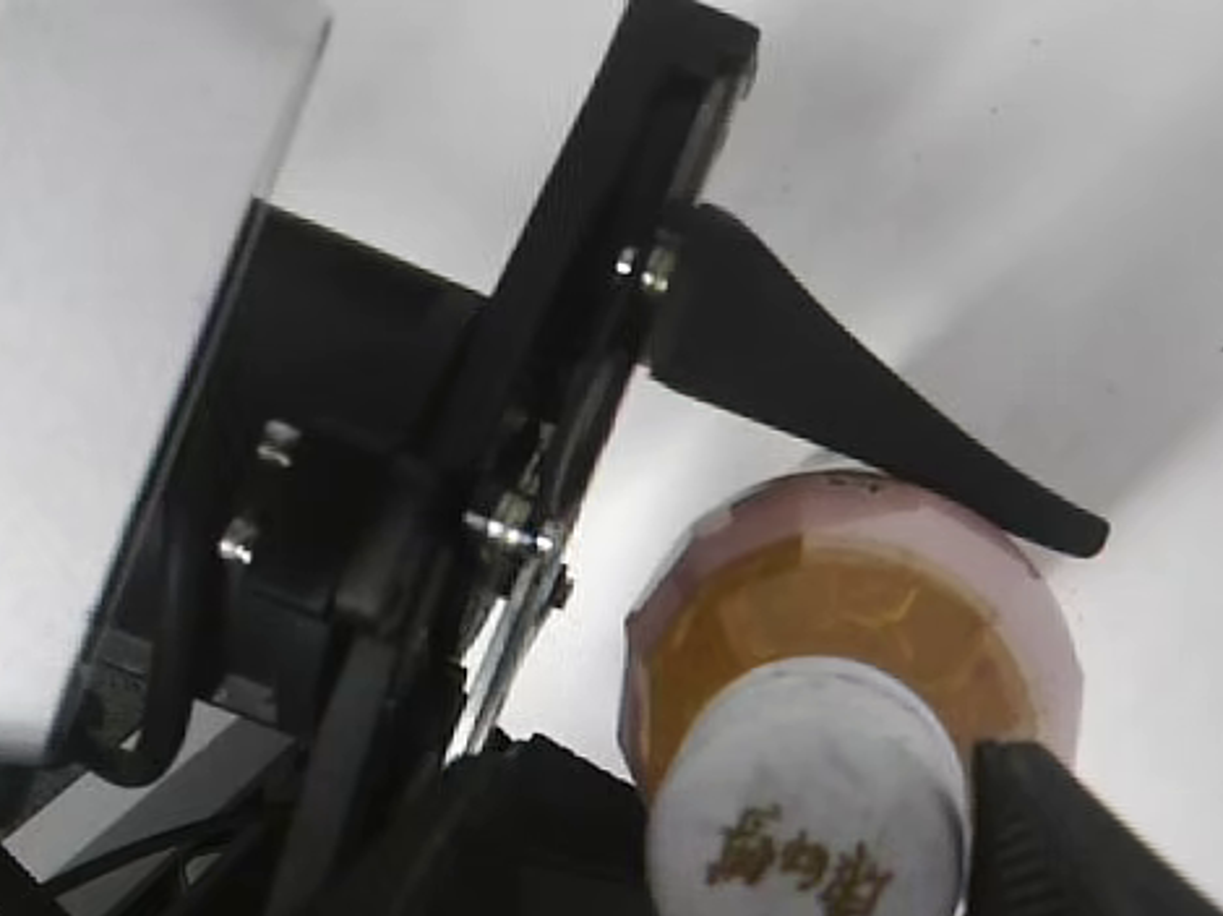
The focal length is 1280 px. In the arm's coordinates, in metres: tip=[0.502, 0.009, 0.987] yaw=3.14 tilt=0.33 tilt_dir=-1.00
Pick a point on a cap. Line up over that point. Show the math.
Cap: pixel (809, 831)
Going straight down, the gripper lands at: (745, 846)
Offset right in the image ≈ 0.007 m
Offset up in the image ≈ 0.003 m
Image right, in the arm's axes = (cos(yaw), sin(yaw)) = (cos(3.14), sin(3.14)) = (-1.000, 0.002)
Image up, in the arm's axes = (-sin(yaw), cos(yaw)) = (-0.002, -1.000)
Move = offset right × image right + offset up × image up = 0.007 × (-1.000, 0.002) + 0.003 × (-0.002, -1.000) = (-0.007, -0.003) m
New position = tip + move = (0.502, 0.009) + (-0.007, -0.003) = (0.495, 0.006) m
Length of the move = √((-0.007)² + (-0.003)²) = 0.008 m
Lined up already (within 0.02 m)? 0.008 < 0.02, so yes
